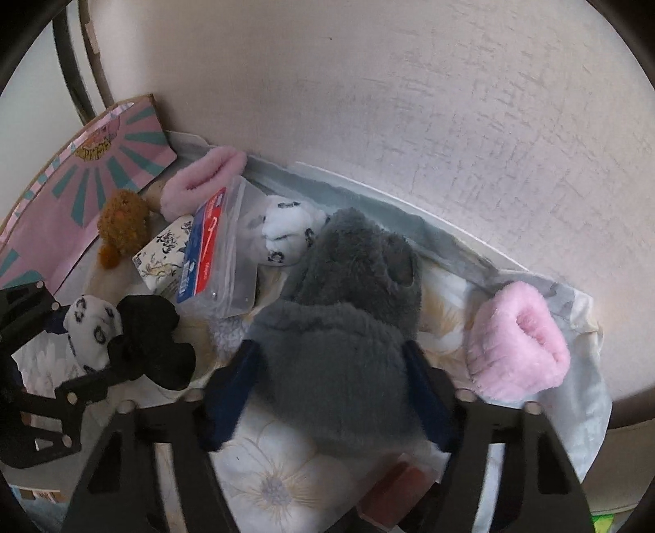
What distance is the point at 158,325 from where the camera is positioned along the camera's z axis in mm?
133

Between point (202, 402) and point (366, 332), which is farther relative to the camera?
point (366, 332)

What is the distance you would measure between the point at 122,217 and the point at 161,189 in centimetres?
5.0

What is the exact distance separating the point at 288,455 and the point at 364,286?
0.113 metres

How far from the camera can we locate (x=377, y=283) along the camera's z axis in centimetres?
12.7

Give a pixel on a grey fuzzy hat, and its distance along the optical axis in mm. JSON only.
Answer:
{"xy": [348, 323], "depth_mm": 111}

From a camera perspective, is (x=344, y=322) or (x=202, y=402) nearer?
(x=202, y=402)

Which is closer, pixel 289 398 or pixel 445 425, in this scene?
pixel 445 425

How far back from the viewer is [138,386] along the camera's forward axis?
0.142 m

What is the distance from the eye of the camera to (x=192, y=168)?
7.56 inches

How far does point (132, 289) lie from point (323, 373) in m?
0.200

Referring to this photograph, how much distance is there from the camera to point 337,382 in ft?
0.323

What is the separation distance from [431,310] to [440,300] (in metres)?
0.012

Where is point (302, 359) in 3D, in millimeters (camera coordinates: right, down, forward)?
(-10, 37, 105)

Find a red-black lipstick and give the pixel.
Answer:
[405,484]

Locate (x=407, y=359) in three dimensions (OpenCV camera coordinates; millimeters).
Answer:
(35, 37, 101)

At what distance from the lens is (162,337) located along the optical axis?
131 mm

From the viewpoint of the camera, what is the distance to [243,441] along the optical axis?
0.425 ft

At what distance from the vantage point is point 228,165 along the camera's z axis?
21.1 cm
